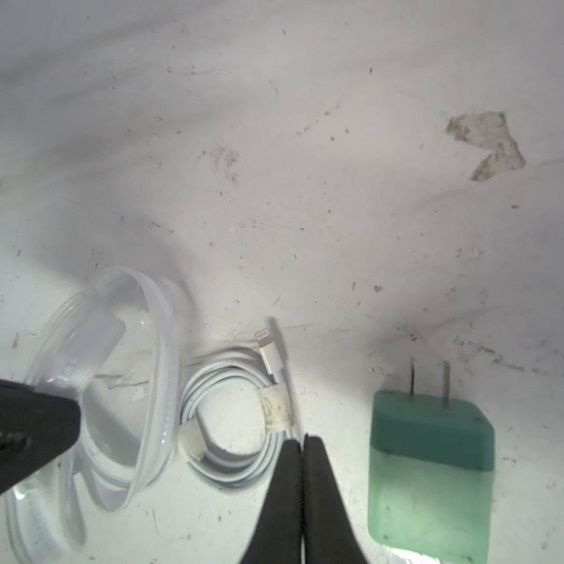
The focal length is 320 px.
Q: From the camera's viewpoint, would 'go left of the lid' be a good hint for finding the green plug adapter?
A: no
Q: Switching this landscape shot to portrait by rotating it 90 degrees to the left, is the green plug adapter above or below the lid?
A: above
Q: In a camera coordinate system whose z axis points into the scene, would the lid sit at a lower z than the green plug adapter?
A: no
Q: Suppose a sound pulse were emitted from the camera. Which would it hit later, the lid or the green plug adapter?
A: the lid
